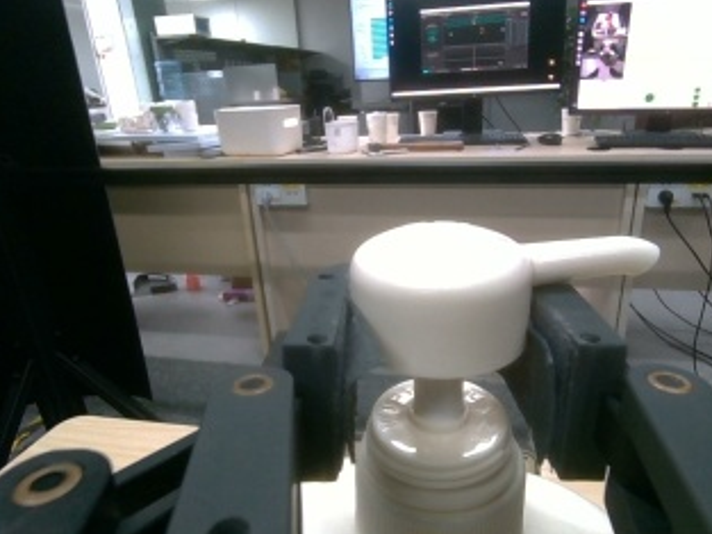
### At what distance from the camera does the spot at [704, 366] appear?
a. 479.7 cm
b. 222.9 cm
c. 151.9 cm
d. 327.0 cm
c. 151.9 cm

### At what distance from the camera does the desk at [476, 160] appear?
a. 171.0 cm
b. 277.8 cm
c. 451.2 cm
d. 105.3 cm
d. 105.3 cm

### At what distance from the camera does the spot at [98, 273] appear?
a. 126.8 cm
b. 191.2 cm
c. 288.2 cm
a. 126.8 cm

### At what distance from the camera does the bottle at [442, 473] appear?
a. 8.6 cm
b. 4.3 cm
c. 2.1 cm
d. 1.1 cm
a. 8.6 cm

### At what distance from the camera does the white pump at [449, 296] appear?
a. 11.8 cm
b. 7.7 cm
b. 7.7 cm

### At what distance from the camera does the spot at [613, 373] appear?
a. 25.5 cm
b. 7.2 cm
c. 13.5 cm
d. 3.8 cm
b. 7.2 cm

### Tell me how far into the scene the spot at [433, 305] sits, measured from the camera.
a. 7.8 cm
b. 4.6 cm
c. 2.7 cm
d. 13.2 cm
a. 7.8 cm

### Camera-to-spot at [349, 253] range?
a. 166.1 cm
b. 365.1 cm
a. 166.1 cm

